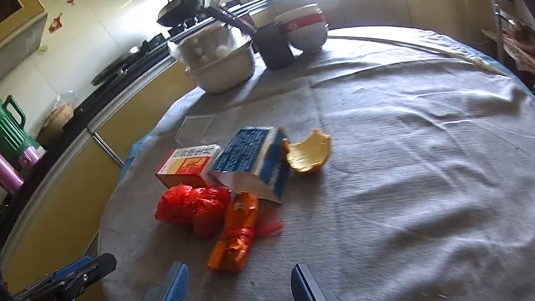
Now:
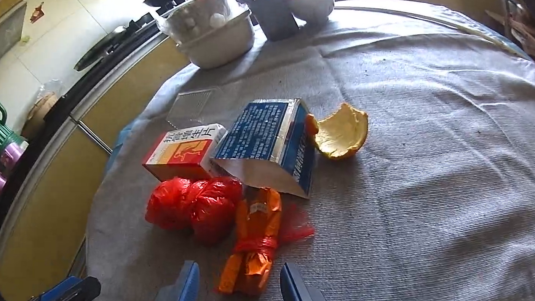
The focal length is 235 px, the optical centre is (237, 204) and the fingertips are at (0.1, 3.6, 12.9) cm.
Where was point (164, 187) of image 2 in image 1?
[172, 190]
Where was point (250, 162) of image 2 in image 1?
[237, 175]
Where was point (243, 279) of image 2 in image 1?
[226, 258]
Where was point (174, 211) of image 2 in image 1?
[179, 209]
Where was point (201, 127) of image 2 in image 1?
[202, 147]
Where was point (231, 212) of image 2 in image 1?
[222, 211]
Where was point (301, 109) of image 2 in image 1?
[280, 134]
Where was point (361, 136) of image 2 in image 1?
[324, 155]
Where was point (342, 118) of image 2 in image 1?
[312, 141]
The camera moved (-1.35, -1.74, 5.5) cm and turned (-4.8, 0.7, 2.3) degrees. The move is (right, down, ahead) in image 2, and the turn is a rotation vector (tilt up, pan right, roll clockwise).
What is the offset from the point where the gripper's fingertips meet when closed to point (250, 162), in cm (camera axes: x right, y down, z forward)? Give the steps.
In image 1: (237, 175)
Lens distortion: small
With the camera's turn undone = (237, 175) rotated by (4.8, -0.7, -2.3) degrees = (233, 155)
Disparity in x = 233 - 250 = -17 px
Pixels from centre = 233 - 237 = -4 px
Depth = (focal length × move right - pixels from centre × move ahead) / disparity = (235 × (-1.35) - (-4) × 5.5) / (-17) = (-317.25 - (-22)) / (-17) = -295.25 / (-17) = 17.4 cm
Right of the camera = (x - centre x) × depth / focal length = (250 - 237) × 17.4 / 235 = 1.0 cm
Down from the camera = (y - centre y) × depth / focal length = (162 - 204) × 17.4 / 235 = -3.1 cm
Offset = (right, down, depth) - fingertips = (1.0, -3.1, 17.4) - (0.1, 3.6, 12.9) = (0.9, -6.7, 4.5) cm
Between the fingers? no
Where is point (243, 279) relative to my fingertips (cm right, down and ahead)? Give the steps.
In image 1: (226, 258)
Lens distortion: small
With the camera's turn undone = (226, 258) rotated by (4.8, -0.7, -2.3) degrees = (225, 238)
Disparity in y = 238 - 279 = -41 px
Pixels from centre = 238 - 204 = 34 px
Depth = (focal length × move down - pixels from centre × move ahead) / disparity = (235 × (-1.74) - 34 × 5.5) / (-41) = (-408.9 - 187) / (-41) = -595.9 / (-41) = 14.5 cm
Right of the camera = (x - centre x) × depth / focal length = (243 - 237) × 14.5 / 235 = 0.4 cm
Down from the camera = (y - centre y) × depth / focal length = (279 - 204) × 14.5 / 235 = 4.6 cm
Offset = (right, down, depth) - fingertips = (0.4, 4.6, 14.5) - (0.1, 3.6, 12.9) = (0.3, 1.0, 1.6) cm
Between the fingers? maybe
